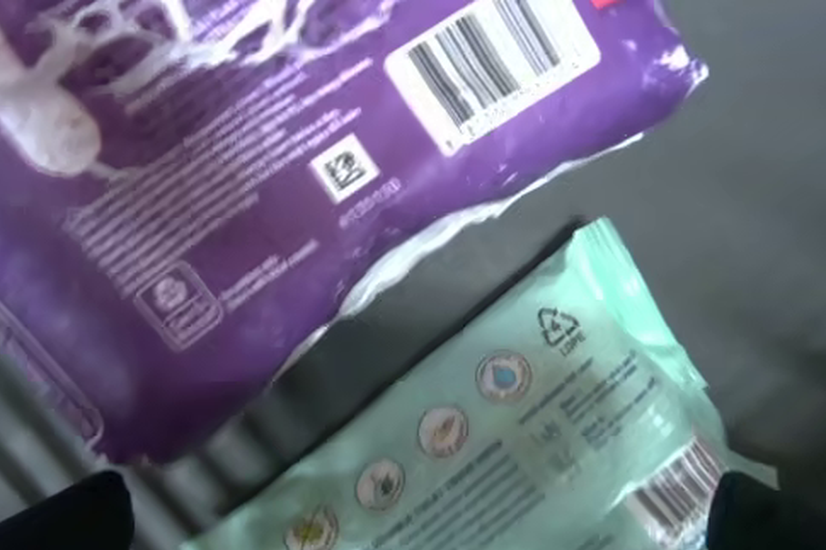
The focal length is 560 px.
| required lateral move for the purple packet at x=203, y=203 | left |
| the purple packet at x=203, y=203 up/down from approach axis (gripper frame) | 4.9 centimeters up |
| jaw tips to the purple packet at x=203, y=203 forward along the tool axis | 1.4 centimeters |
